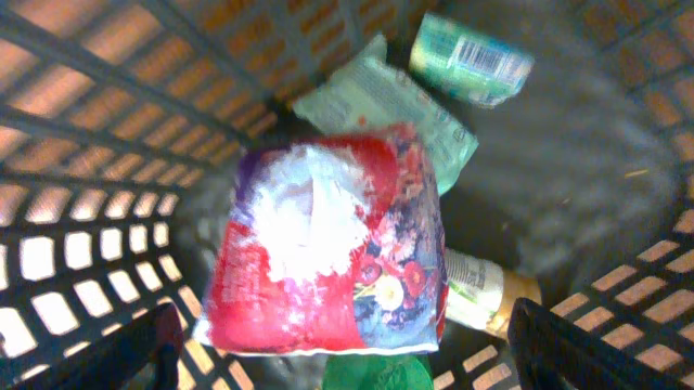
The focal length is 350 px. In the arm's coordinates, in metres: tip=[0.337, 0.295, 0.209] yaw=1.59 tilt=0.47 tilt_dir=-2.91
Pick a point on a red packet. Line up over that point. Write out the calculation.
Red packet: pixel (326, 249)
Spot straight below the gripper: (362, 269)
Gap right in the image ≈ -0.017 m
Gap up in the image ≈ 0.008 m
Image right, in the arm's axes = (cos(yaw), sin(yaw)) = (cos(1.59), sin(1.59)) = (-0.019, 1.000)
Image up, in the arm's axes = (-sin(yaw), cos(yaw)) = (-1.000, -0.019)
Move = gap right * image right + gap up * image up = -0.017 * (-0.019, 1.000) + 0.008 * (-1.000, -0.019) = (-0.008, -0.017) m
New position = tip + move = (0.337, 0.295) + (-0.008, -0.017) = (0.329, 0.278) m
Length of the move = sqrt((-0.008)^2 + (-0.017)^2) = 0.019 m
Already lined up (within 0.02 m)? 0.019 < 0.02, so yes
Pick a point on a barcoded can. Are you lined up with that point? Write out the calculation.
Barcoded can: pixel (472, 59)
Spot straight below the gripper: (362, 269)
Gap right in the image ≈ 0.064 m
Gap up in the image ≈ 0.123 m
Image right, in the arm's axes = (cos(yaw), sin(yaw)) = (cos(1.59), sin(1.59)) = (-0.019, 1.000)
Image up, in the arm's axes = (-sin(yaw), cos(yaw)) = (-1.000, -0.019)
Move = gap right * image right + gap up * image up = 0.064 * (-0.019, 1.000) + 0.123 * (-1.000, -0.019) = (-0.124, 0.062) m
New position = tip + move = (0.337, 0.295) + (-0.124, 0.062) = (0.213, 0.357) m
Length of the move = sqrt((-0.124)^2 + 0.062^2) = 0.139 m
Lined up (within 0.02 m)? 0.139 >= 0.02, so no
